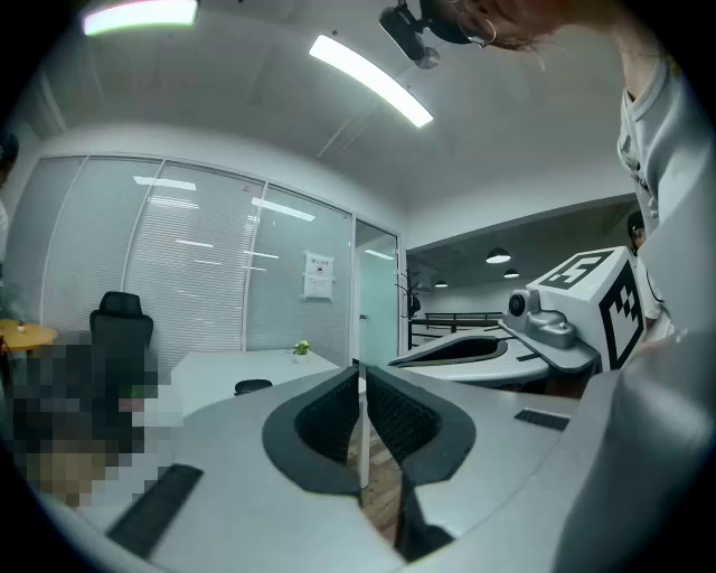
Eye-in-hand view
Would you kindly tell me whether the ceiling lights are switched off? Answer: No, they are lit.
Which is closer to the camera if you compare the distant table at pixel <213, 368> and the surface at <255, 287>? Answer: the distant table at pixel <213, 368>
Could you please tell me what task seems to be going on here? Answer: Apparently handling or demonstrating hand-held grippers.
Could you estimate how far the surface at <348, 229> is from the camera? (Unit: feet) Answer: approximately 6.6 feet
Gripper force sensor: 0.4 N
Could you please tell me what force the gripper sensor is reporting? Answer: The gripper force sensor is reporting 0.4 N.
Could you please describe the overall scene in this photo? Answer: This is a wide fisheye view of an indoor office-like space, with a pair of dark-padded gripper jaws in the foreground. Behind them are a white table, a black office chair and glass partitions with blinds. On the right, a person in a light top is beside another device that carries a black-and-white marker cube.
